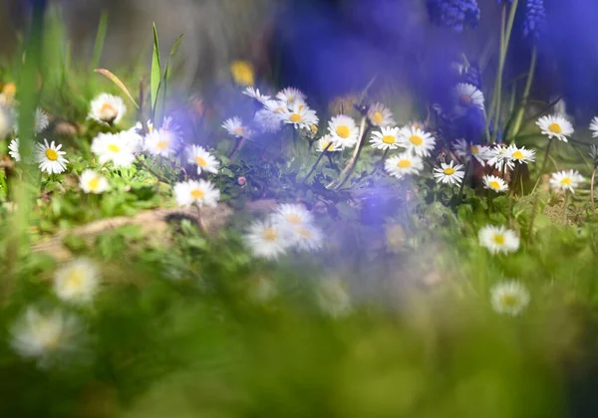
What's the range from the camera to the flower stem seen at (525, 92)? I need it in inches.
24.7 inches
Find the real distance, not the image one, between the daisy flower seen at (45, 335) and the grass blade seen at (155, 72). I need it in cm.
25.0 centimetres
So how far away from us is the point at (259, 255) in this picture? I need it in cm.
41.4 centimetres
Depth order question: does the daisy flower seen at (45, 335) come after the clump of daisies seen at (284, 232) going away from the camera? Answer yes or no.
No
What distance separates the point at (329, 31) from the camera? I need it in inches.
23.5 inches
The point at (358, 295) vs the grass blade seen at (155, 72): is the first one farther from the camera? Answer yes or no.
No
